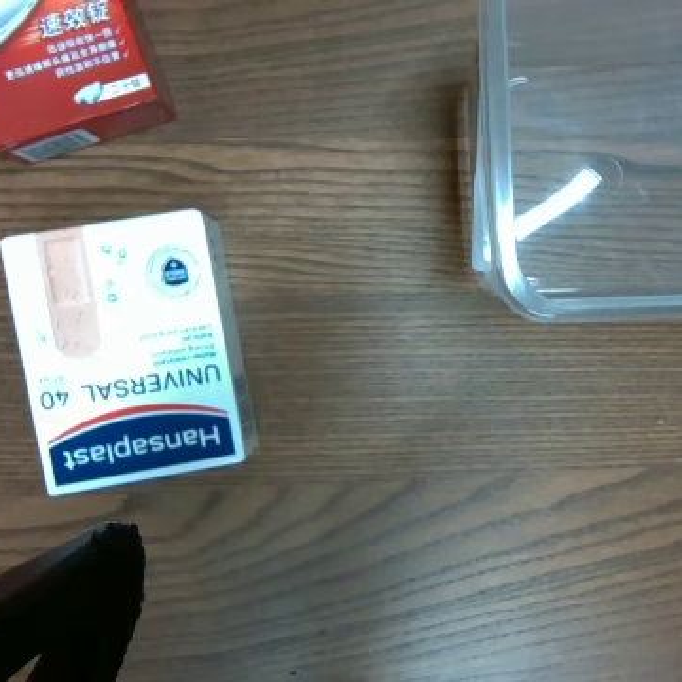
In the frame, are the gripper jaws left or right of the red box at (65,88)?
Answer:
Right
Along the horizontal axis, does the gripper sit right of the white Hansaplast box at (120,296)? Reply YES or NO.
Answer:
YES
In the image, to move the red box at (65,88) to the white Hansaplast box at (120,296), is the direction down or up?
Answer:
Down
